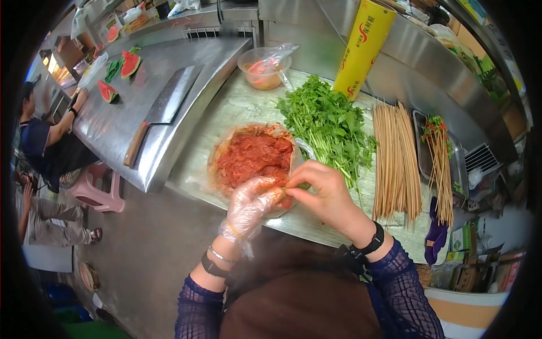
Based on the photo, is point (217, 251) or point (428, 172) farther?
point (428, 172)

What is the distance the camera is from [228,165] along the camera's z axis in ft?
1.226

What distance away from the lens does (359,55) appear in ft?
1.101

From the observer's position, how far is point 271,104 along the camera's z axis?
0.507 metres

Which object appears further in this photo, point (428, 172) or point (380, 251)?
point (428, 172)

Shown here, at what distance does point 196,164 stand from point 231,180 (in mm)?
145

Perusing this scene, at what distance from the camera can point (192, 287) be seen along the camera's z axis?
24.6 cm

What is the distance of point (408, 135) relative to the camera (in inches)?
17.83

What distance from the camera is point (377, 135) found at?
0.470 meters

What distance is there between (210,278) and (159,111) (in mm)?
401

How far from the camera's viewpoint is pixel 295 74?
0.557 metres

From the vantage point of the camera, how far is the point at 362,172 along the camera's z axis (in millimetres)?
438

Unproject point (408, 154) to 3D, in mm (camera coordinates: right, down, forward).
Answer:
(431, -54, 433)

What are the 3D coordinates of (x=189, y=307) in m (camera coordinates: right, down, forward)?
(-0.162, 0.258, 0.222)

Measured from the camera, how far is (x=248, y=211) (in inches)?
10.78

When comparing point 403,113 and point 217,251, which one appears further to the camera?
point 403,113

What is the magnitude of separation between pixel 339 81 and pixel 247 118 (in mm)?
313

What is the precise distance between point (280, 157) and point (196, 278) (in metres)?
0.305

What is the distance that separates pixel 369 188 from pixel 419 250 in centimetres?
28.9

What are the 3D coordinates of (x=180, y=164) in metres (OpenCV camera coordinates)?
(-0.267, -0.019, 0.439)

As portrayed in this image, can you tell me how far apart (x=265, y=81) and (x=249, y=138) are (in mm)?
227
